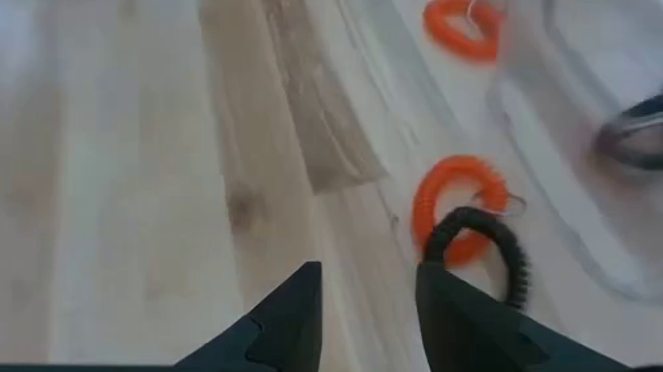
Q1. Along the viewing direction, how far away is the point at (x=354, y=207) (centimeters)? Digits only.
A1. 21.3

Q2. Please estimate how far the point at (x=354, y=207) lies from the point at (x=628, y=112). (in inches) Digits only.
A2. 5.7

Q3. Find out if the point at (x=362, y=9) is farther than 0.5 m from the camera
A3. No

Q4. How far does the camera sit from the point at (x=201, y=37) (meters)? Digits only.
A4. 0.289

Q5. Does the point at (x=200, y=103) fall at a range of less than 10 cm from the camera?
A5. No

